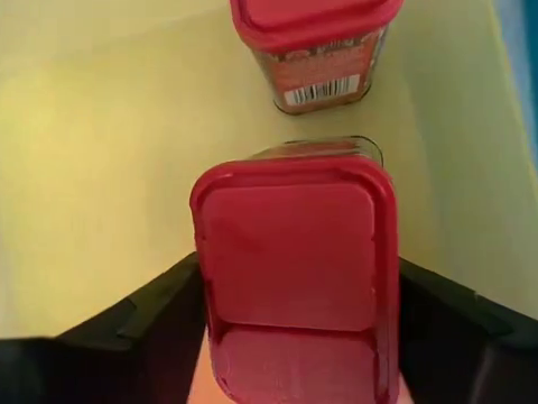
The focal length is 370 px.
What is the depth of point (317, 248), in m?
0.076
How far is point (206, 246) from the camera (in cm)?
8.2
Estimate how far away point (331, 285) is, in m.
0.076
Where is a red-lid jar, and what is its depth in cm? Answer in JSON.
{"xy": [294, 207], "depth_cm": 7.5}
